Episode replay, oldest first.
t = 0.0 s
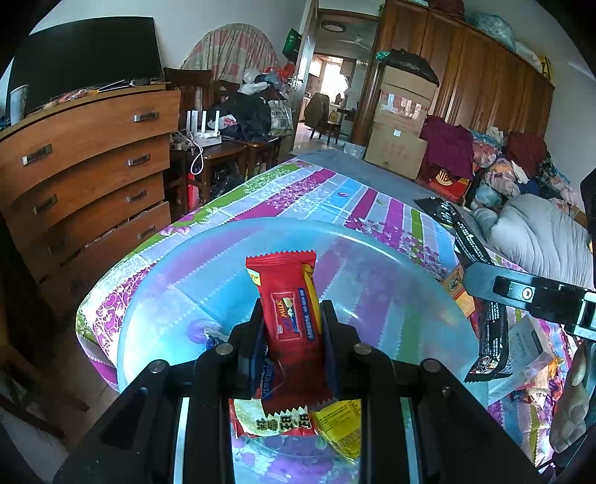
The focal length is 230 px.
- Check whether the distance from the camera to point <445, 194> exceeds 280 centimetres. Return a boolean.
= false
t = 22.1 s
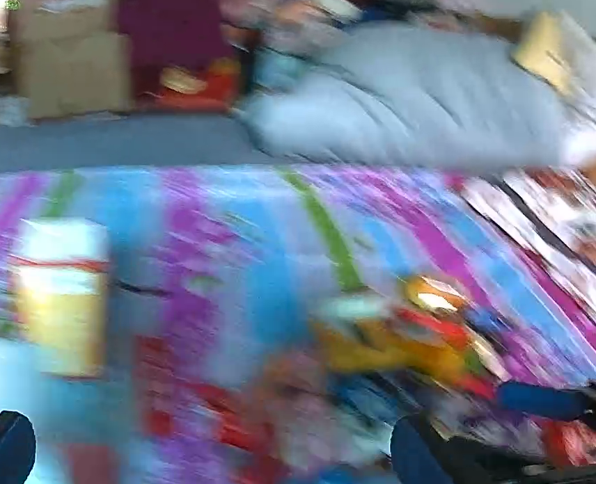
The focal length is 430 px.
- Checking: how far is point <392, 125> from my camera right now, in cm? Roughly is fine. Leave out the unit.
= 100
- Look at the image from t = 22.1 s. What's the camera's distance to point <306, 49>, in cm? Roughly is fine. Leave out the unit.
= 167
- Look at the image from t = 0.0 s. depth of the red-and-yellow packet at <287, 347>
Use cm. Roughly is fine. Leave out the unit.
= 9
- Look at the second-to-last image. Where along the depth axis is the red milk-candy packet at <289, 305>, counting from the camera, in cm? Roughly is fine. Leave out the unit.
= 10
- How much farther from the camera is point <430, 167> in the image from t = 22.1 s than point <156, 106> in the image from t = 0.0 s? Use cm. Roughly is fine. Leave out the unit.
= 41
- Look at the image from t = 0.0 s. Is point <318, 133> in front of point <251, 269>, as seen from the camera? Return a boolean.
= false
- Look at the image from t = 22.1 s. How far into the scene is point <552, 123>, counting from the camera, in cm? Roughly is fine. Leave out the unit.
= 95
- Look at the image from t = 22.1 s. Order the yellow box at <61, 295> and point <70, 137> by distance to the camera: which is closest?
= yellow box at <61, 295>
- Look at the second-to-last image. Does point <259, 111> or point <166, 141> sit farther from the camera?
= point <259, 111>
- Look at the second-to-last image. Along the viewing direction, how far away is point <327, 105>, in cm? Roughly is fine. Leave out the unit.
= 366
